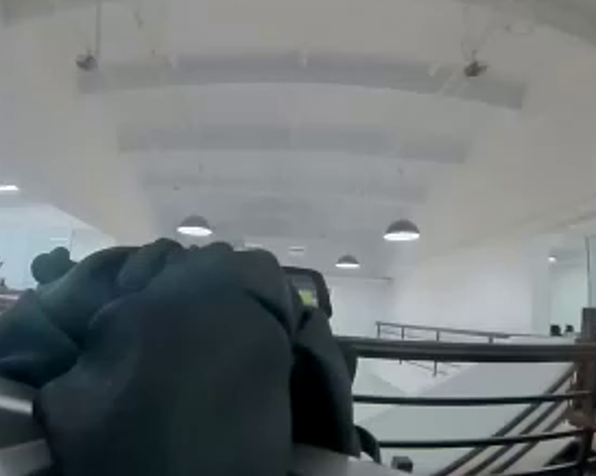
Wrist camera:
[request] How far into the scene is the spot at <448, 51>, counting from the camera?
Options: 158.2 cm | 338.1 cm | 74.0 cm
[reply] 338.1 cm
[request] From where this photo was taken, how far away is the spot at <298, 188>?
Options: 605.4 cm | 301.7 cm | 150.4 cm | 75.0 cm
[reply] 605.4 cm
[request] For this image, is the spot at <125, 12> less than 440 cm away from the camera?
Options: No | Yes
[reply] Yes
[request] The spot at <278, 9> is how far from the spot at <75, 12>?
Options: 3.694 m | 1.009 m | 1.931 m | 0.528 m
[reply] 1.931 m
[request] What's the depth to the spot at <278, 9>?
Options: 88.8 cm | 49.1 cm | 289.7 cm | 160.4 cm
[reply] 289.7 cm
